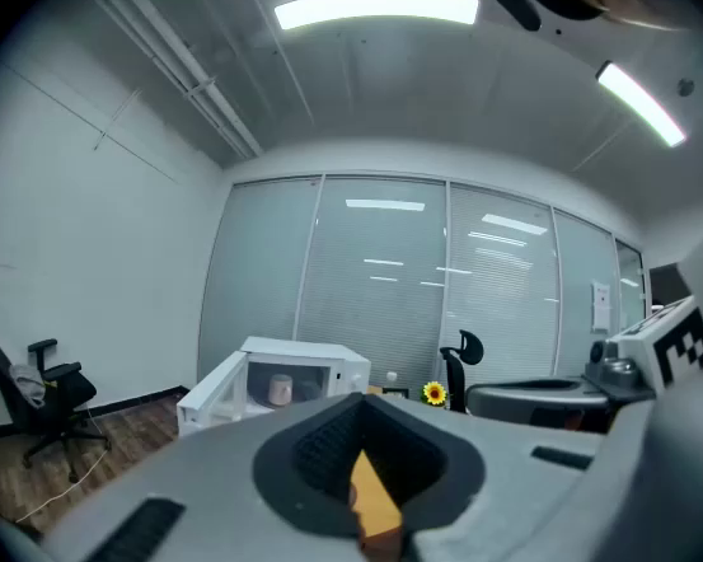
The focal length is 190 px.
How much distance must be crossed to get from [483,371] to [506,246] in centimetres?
102.2

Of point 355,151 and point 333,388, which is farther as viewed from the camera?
point 355,151

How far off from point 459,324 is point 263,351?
125.7 cm

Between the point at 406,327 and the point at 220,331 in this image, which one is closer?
the point at 406,327

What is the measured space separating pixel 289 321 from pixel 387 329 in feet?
2.510

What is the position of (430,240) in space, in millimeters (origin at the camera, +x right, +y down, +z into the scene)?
(608, -321, 1416)

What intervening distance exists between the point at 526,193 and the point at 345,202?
1.723m

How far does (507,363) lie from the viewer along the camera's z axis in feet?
3.582

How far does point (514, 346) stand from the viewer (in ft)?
3.642

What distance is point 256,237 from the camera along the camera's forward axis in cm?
170.2

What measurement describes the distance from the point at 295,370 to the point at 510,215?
1998 mm

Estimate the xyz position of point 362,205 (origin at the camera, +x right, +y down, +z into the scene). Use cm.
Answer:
(9.2, -64.3, 158.4)

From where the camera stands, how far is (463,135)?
5.213 ft

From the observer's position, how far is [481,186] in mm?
1419

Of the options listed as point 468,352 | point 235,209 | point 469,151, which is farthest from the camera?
point 235,209

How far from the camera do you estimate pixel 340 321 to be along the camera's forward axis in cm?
140.5

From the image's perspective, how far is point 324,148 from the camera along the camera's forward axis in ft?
5.879

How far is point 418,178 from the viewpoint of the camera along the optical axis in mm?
1541

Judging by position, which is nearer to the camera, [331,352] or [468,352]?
[331,352]

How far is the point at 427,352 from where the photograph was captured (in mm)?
1242

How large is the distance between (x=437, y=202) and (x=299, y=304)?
4.624ft

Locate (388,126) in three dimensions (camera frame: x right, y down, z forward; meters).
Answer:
(0.360, -1.646, 1.738)

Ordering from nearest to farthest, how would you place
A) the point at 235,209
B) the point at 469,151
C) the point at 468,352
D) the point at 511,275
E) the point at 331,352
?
the point at 331,352, the point at 468,352, the point at 511,275, the point at 469,151, the point at 235,209
